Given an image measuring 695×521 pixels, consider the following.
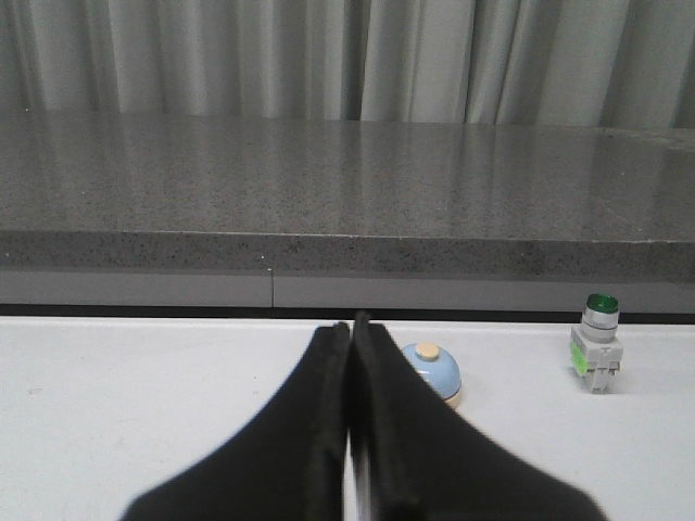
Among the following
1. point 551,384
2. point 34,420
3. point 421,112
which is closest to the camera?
point 34,420

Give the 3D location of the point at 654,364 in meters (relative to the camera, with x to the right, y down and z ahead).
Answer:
(0.284, 0.119, 0.499)

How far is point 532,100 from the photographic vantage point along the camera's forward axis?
1.174m

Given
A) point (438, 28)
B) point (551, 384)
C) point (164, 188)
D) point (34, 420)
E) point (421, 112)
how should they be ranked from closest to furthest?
point (34, 420), point (551, 384), point (164, 188), point (438, 28), point (421, 112)

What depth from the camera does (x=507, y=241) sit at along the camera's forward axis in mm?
519

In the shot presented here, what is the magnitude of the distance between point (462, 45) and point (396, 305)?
0.692m

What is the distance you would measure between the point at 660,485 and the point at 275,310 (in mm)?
365

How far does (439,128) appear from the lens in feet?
3.443

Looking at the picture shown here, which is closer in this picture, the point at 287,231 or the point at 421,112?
the point at 287,231

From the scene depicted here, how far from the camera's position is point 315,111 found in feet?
3.764

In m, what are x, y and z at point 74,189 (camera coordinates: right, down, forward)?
(-0.319, -0.055, 0.624)

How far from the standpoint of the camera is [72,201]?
1.927 ft

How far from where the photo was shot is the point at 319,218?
560mm

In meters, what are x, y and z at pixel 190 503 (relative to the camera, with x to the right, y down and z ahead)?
(-0.017, 0.029, 0.057)

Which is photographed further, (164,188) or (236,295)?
(164,188)

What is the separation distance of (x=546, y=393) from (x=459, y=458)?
0.431m

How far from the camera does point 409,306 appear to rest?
56.5 centimetres

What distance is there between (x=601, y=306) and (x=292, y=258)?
0.277 m

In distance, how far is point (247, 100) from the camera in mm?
1133

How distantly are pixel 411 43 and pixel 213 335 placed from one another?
0.790 metres

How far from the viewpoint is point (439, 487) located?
0.198 feet

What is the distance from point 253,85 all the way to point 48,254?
0.692 metres

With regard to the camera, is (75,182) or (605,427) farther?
(75,182)
